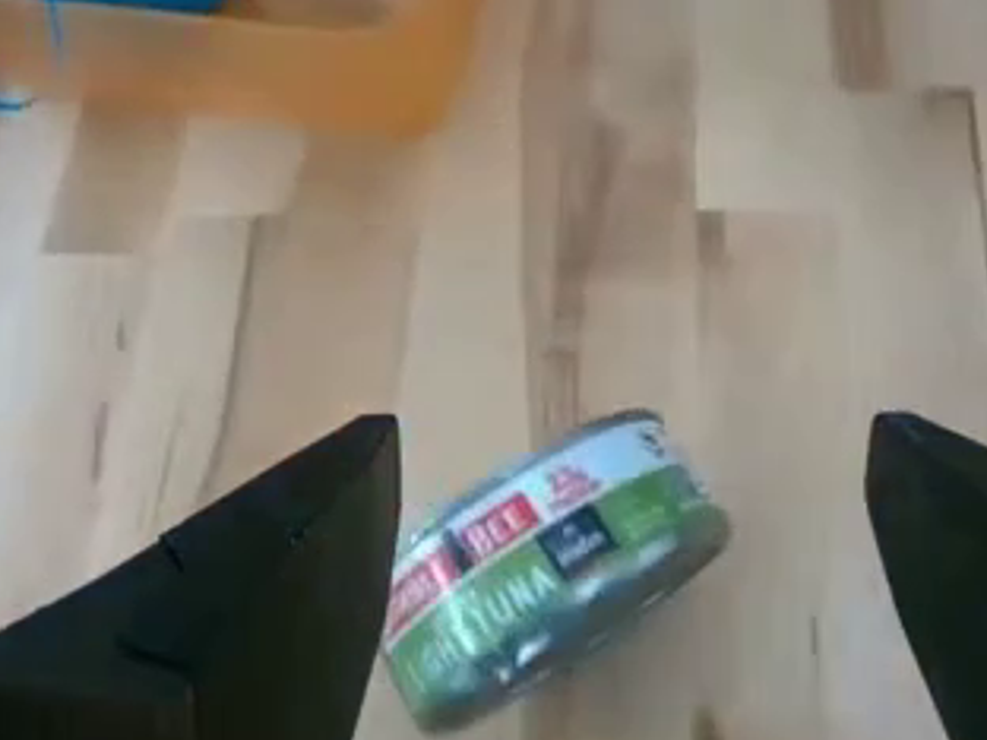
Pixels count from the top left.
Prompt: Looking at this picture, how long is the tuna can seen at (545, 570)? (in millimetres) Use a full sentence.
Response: Judging from the image, the tuna can seen at (545, 570) is about 75 millimetres long.

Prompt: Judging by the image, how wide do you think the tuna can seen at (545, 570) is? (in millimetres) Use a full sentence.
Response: In reality, the tuna can seen at (545, 570) is 41 millimetres wide.

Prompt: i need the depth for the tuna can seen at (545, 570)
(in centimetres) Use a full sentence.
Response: The camera is separated from the tuna can seen at (545, 570) by 20.3 centimetres.

